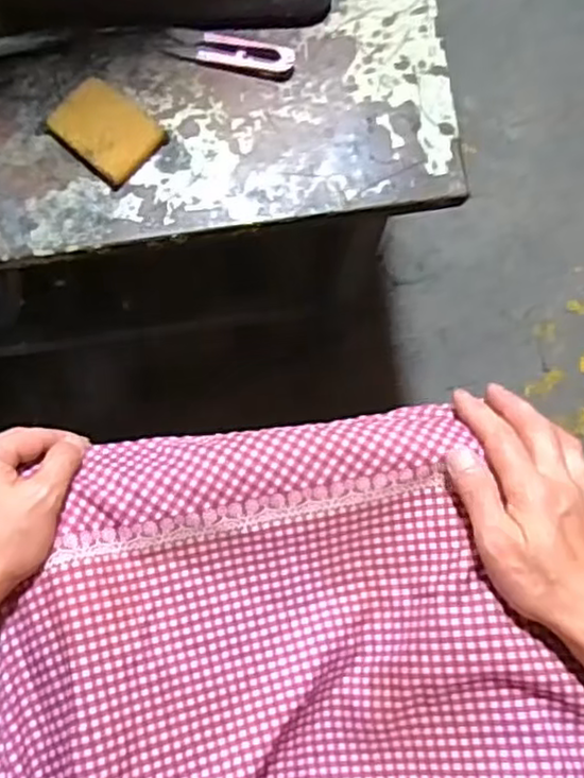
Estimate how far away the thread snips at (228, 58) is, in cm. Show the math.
Opposite edges: (163, 40), (294, 67)
Real span ≈ 9.5 cm
Apparent span = √((294 - 163)² + (67 - 40)²) = 134 px
Focal length ≈ 690 px
Distance from the camera = focal length × real span / apparent span = 690 × 9.5 / 134 = 48.9 cm
